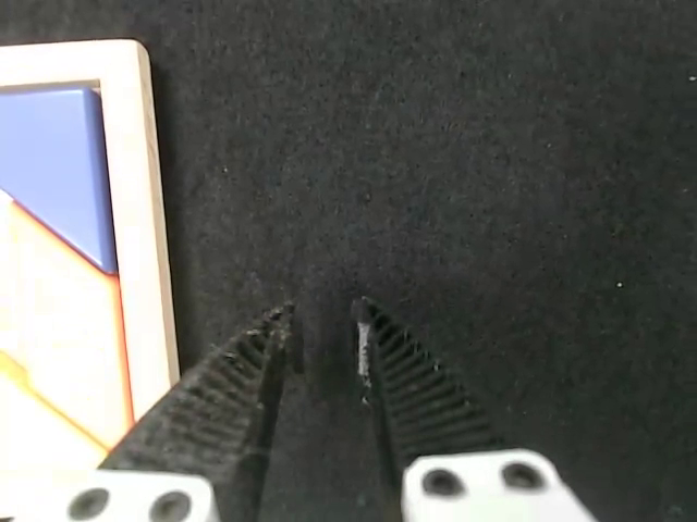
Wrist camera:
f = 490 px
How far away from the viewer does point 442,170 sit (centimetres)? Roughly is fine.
14cm
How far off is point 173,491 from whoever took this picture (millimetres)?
73mm
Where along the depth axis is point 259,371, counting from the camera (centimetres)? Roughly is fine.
10cm
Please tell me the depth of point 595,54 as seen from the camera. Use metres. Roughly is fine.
0.14m
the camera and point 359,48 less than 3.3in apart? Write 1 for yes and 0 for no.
0
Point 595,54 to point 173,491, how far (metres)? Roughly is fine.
0.15m
